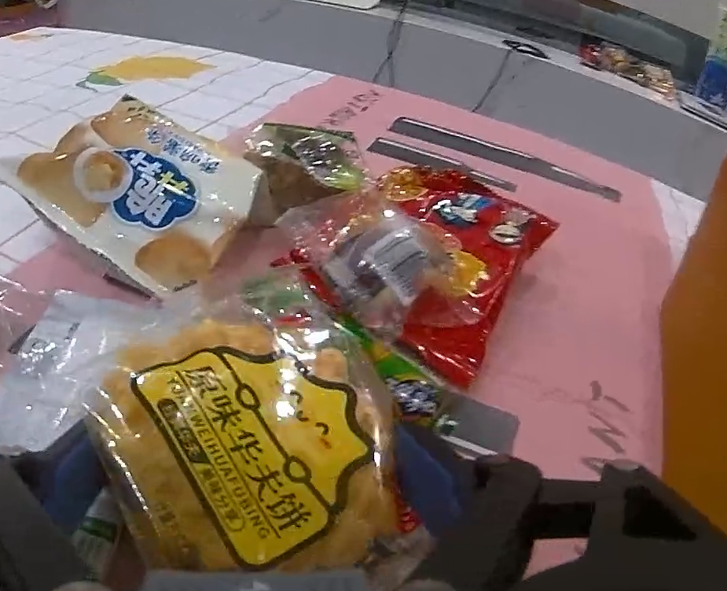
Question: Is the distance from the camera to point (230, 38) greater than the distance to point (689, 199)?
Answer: yes

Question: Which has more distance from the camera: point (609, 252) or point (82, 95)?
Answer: point (82, 95)

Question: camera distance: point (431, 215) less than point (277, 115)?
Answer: yes

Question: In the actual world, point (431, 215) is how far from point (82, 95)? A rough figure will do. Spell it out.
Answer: twenty-nine centimetres

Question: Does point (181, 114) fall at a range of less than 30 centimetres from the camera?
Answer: no

